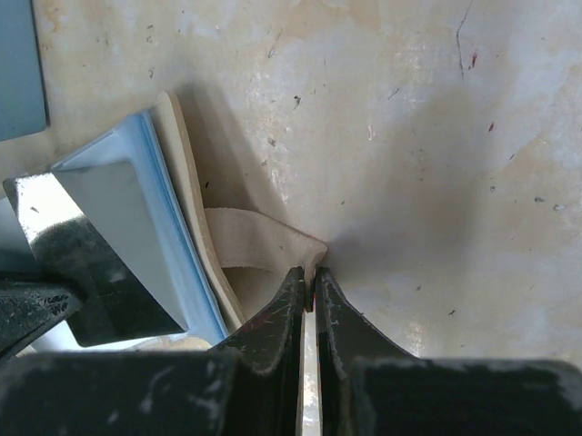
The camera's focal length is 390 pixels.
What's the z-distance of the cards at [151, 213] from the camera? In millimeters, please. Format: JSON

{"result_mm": 154}

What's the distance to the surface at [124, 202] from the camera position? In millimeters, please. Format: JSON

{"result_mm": 156}

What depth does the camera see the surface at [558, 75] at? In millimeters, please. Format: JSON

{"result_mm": 94}

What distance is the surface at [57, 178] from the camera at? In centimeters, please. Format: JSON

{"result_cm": 16.1}

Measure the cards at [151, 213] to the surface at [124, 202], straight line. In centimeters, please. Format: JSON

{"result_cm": 1.2}

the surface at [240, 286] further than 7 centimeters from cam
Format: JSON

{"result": true}

